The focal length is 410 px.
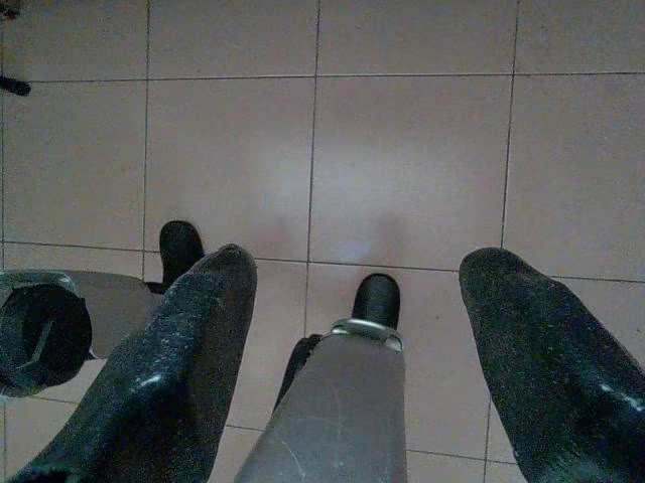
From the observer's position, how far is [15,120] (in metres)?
0.72

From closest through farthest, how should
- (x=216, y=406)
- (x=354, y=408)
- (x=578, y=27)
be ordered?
(x=216, y=406)
(x=354, y=408)
(x=578, y=27)

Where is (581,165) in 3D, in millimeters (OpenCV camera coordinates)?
(386, -104, 595)

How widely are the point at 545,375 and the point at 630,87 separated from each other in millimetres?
698

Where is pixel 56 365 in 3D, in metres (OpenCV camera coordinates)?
(-0.216, 0.107, 0.334)

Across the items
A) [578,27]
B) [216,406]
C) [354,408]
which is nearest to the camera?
[216,406]

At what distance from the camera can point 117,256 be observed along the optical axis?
72.6 cm

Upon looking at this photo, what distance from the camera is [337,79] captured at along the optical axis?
63.9 centimetres

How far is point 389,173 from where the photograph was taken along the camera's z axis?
63.4cm

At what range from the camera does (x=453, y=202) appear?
24.56 inches

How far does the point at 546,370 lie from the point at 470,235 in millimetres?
592

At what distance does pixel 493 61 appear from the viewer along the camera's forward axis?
23.67 inches

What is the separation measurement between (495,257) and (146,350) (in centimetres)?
7.4

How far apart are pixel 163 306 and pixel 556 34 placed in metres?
0.71

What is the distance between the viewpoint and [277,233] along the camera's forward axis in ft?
2.21

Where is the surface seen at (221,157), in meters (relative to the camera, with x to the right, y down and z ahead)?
(-0.163, -0.129, 0.672)

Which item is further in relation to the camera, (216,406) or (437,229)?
(437,229)

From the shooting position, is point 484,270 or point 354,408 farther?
point 354,408

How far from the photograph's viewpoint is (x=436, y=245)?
0.63 m

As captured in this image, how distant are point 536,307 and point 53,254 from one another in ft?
2.81

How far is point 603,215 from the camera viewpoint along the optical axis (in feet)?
1.95

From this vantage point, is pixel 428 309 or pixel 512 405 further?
pixel 428 309

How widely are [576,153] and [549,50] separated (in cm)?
15.5
